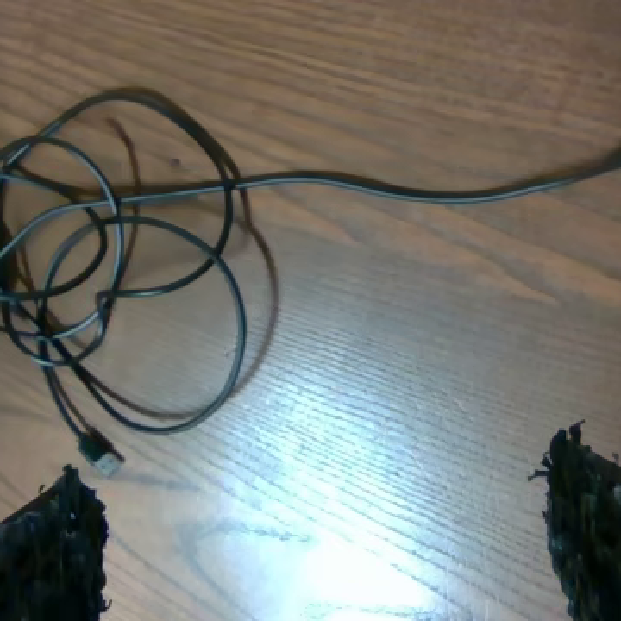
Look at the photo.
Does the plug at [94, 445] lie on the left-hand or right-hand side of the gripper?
left

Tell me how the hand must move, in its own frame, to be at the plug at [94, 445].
147 mm to the left, 179 mm down and 242 mm forward

